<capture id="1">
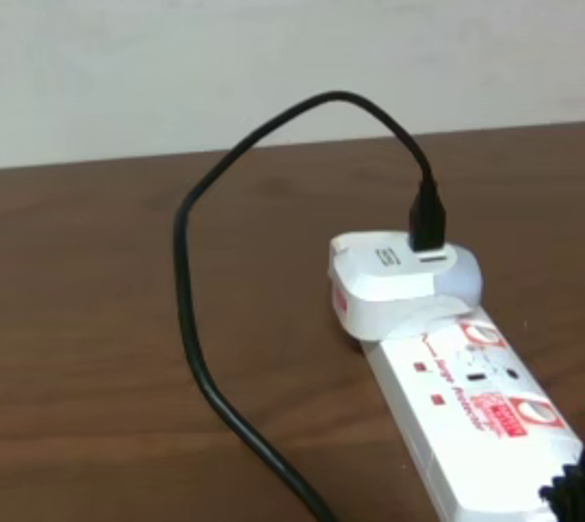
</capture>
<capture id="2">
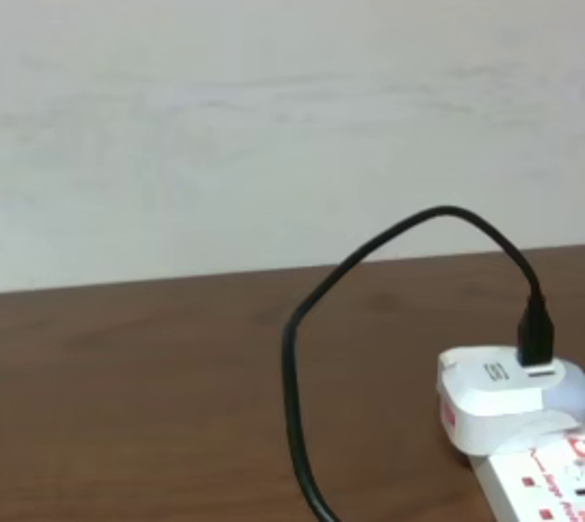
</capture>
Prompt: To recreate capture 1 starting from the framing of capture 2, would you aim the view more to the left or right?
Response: Right

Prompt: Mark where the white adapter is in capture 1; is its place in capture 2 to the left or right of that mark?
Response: Right

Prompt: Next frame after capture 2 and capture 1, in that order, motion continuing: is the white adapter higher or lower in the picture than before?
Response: Higher

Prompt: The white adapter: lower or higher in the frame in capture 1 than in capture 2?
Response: Higher

